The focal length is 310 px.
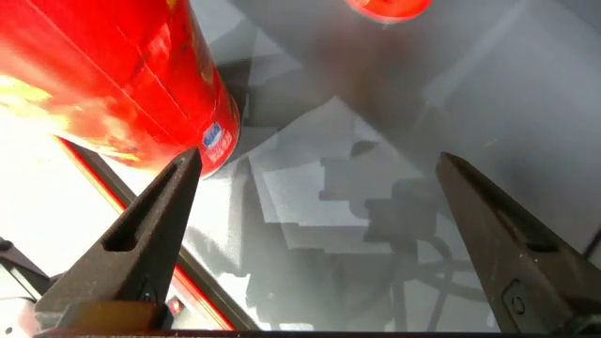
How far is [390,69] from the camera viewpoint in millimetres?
214

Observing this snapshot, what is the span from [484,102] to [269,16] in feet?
0.53

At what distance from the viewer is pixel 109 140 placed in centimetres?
10.3

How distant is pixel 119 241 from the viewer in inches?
3.10

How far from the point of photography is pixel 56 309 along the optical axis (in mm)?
61

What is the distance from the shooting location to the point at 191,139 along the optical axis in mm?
131

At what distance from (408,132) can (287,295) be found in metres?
0.13

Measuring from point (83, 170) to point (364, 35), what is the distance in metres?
0.21

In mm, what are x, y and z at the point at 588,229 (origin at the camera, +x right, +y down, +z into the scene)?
(186, 40, 195)

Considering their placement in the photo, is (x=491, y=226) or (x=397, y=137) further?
(x=397, y=137)

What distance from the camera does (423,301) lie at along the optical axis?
0.573 ft

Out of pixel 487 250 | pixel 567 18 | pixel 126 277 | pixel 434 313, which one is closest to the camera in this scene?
pixel 126 277

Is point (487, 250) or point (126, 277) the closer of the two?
point (126, 277)

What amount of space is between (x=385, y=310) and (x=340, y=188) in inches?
2.89

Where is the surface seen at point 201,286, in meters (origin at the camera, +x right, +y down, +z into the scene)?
(-0.053, 0.065, 0.166)

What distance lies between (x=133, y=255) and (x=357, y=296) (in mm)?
133

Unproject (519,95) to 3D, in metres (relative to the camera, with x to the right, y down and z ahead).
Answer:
(0.157, -0.052, 0.217)

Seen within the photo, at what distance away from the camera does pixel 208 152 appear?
15.4 centimetres

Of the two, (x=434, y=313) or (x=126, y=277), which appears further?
(x=434, y=313)

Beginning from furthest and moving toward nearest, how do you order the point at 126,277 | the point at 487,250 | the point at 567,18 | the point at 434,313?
the point at 567,18 → the point at 434,313 → the point at 487,250 → the point at 126,277

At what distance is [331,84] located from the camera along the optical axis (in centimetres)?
20.7

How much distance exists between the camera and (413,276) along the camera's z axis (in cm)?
17.8

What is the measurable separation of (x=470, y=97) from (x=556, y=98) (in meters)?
0.07
